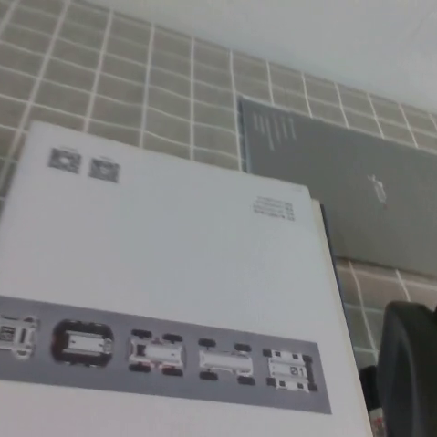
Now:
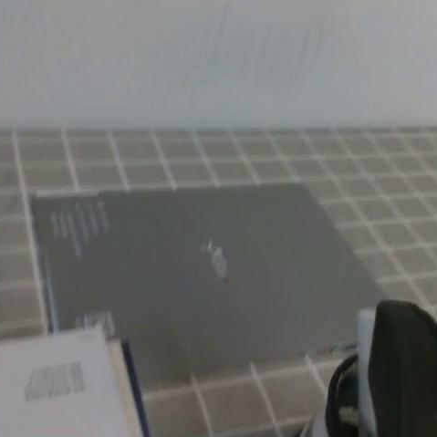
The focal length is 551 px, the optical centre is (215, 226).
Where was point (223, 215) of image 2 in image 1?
[387, 162]
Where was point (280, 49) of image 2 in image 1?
out of view
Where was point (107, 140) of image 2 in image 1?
[298, 78]
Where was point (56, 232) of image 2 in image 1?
[256, 128]
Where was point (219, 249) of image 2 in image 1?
[380, 183]
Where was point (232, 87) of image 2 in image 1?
[417, 62]
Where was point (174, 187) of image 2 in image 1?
[348, 128]
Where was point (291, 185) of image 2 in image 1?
out of view
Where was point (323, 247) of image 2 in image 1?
out of view
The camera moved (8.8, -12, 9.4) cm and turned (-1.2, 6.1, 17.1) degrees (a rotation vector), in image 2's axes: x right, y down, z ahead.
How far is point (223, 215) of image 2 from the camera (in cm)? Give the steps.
In image 1: (387, 162)
Lens distortion: small
With the camera's turn undone = (387, 162) rotated by (1.2, -6.1, -17.1) degrees = (299, 114)
Shift in y = 114 - 215 = -101 px
Pixels from centre = 114 - 226 = -112 px
Depth = (focal length * move down - pixels from centre * move ahead) / shift = (551 * (-12) - (-112) * 9.4) / (-101) = (-6612 - (-1052.8)) / (-101) = -5559.2 / (-101) = 55.0 cm
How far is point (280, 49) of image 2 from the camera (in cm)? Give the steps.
In image 1: out of view, so can't triangulate
Estimated depth ≈ 61.8 cm
